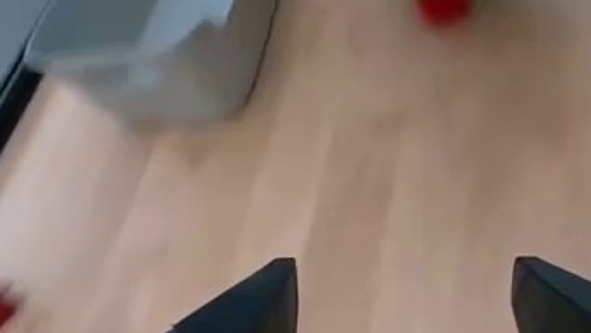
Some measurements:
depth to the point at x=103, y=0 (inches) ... 18
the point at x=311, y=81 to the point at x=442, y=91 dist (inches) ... 4
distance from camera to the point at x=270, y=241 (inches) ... 14
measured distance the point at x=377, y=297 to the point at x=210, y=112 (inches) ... 7
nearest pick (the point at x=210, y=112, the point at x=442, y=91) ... point at x=442, y=91
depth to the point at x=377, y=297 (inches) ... 12
